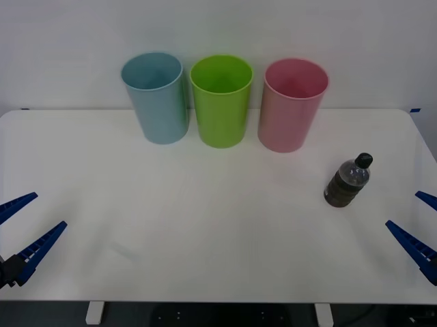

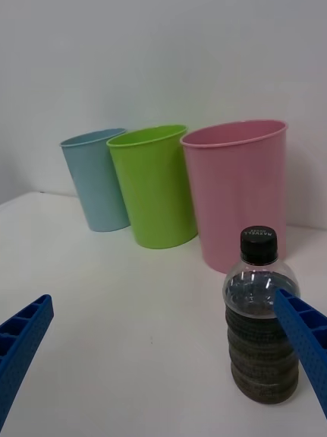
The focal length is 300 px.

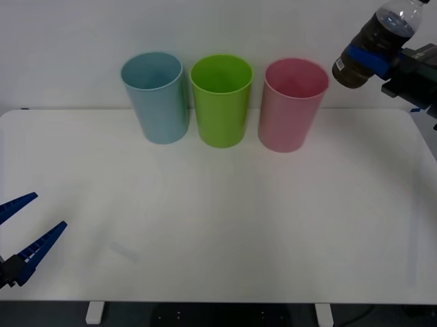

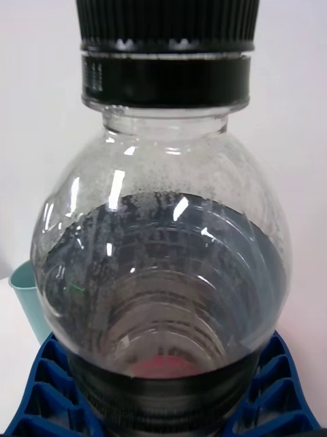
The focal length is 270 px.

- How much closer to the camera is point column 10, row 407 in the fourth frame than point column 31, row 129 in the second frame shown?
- 0.487 meters
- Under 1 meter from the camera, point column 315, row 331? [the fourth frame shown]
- yes
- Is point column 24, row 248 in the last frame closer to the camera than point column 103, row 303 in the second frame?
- no
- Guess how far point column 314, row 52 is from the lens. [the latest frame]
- 0.408 meters
